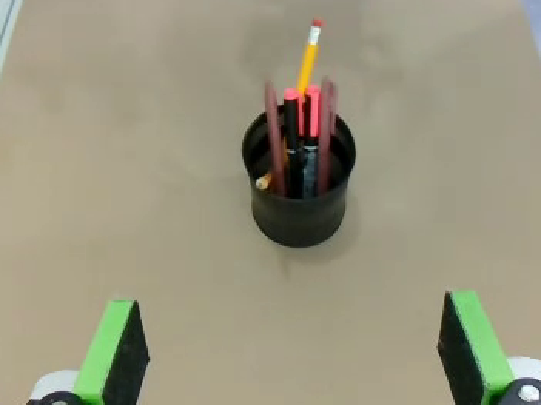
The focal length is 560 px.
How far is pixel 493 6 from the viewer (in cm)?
58.1

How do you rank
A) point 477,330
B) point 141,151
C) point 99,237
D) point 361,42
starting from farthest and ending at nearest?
point 361,42 > point 141,151 > point 99,237 > point 477,330

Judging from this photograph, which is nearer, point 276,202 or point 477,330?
point 477,330

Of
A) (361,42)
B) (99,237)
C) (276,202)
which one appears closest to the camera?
(276,202)

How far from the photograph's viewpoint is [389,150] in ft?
1.677

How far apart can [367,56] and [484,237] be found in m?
0.221

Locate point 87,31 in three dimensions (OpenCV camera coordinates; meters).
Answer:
(-0.208, -0.189, 0.589)

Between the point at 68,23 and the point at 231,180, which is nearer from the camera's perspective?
the point at 231,180

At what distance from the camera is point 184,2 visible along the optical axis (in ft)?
1.969

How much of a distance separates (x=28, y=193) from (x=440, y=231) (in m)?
0.383

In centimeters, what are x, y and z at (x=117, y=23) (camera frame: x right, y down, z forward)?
(-17.2, -19.8, 59.1)

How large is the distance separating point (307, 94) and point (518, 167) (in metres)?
0.232

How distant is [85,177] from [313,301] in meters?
0.240

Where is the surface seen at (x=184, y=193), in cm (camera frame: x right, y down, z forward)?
(-7.8, -0.8, 50.1)

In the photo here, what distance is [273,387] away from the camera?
42.8 cm

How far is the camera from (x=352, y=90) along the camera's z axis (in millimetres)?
540

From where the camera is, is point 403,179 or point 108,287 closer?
point 108,287

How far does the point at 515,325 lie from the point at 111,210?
0.368 metres

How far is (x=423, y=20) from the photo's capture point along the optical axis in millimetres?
575

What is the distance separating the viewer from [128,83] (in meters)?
0.555

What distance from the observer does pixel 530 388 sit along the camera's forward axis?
0.094 metres

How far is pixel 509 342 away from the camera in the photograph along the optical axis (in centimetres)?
43.0

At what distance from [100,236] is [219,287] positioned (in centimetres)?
11.8
